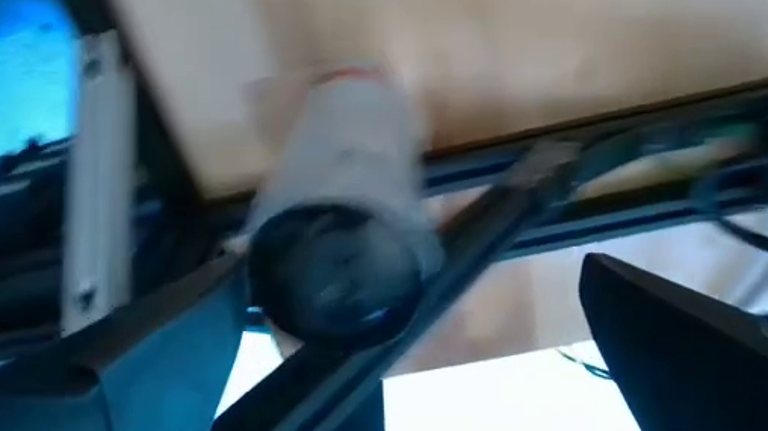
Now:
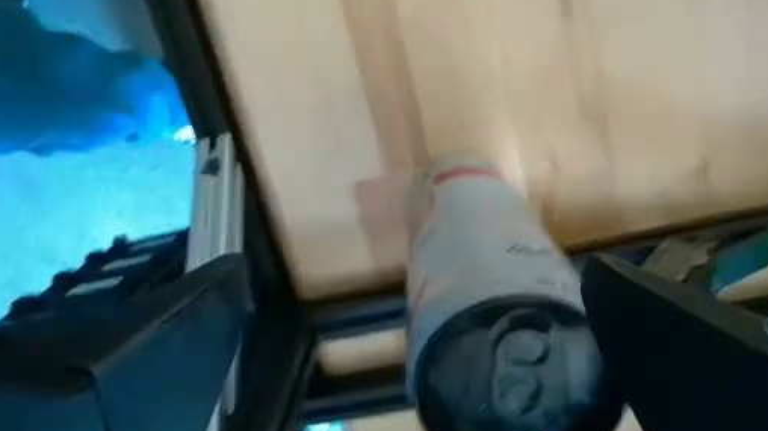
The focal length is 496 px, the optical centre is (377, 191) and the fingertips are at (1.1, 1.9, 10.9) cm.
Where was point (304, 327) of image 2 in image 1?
[207, 226]
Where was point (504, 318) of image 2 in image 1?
[319, 221]
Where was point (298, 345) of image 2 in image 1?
[196, 242]
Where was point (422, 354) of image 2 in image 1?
[252, 254]
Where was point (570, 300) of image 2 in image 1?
[386, 203]
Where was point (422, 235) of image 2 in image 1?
[287, 138]
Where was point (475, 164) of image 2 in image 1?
[364, 63]
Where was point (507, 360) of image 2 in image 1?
[324, 257]
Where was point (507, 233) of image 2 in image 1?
[349, 139]
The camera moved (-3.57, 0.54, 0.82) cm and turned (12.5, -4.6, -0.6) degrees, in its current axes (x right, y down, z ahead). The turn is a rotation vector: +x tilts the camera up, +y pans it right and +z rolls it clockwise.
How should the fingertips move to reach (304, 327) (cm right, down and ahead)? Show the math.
Same point in image 1: (207, 226)
Lens distortion: small
Corrected for the turn = (207, 226) rotated by (-12.5, 4.6, 0.6) degrees = (244, 334)
Parallax in x = 244 - 304 = -60 px
Pixels from centre = 244 - 377 = -133 px
Depth = (focal length × move right - pixels from centre × move ahead) / parallax = (496 × (-3.57) - (-133) × 0.82) / (-60) = (-1770.72 - (-109.06)) / (-60) = -1661.66 / (-60) = 27.7 cm
Right of the camera = (x - centre x) × depth / focal length = (304 - 377) × 27.7 / 496 = -4.1 cm
Down from the camera = (y - centre y) × depth / focal length = (327 - 191) × 27.7 / 496 = 7.6 cm
From the fingertips = (right, down, depth) - fingertips = (-4.1, 7.6, 27.7) - (1.1, 1.9, 10.9) = (-5.2, 5.7, 16.8) cm
If I closed now, would that point be between the fingertips? no
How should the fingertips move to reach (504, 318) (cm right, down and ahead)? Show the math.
Same point in image 1: (319, 221)
Lens distortion: small
Corrected for the turn = (319, 221) rotated by (-12.5, 4.6, 0.6) degrees = (357, 332)
Parallax in x = 357 - 504 = -147 px
Pixels from centre = 357 - 377 = -20 px
Depth = (focal length × move right - pixels from centre × move ahead) / parallax = (496 × (-3.57) - (-20) × 0.82) / (-147) = (-1770.72 - (-16.4)) / (-147) = -1754.32 / (-147) = 11.9 cm
Right of the camera = (x - centre x) × depth / focal length = (504 - 377) × 11.9 / 496 = 3.0 cm
Down from the camera = (y - centre y) × depth / focal length = (318 - 191) × 11.9 / 496 = 3.0 cm
From the fingertips = (right, down, depth) - fingertips = (3.0, 3.0, 11.9) - (1.1, 1.9, 10.9) = (1.9, 1.1, 1.0) cm
If I closed now, would that point be between the fingertips? maybe
